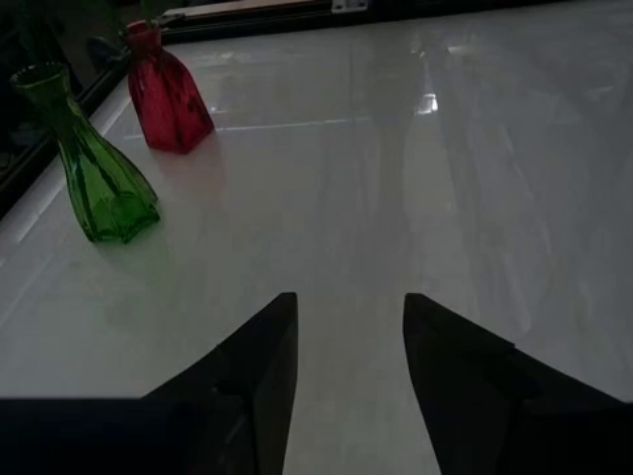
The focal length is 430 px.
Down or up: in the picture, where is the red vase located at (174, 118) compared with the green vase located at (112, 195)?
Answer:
up
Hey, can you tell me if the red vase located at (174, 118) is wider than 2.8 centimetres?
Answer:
yes
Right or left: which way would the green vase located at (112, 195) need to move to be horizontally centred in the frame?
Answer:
right
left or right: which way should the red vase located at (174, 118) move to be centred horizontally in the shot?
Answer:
right
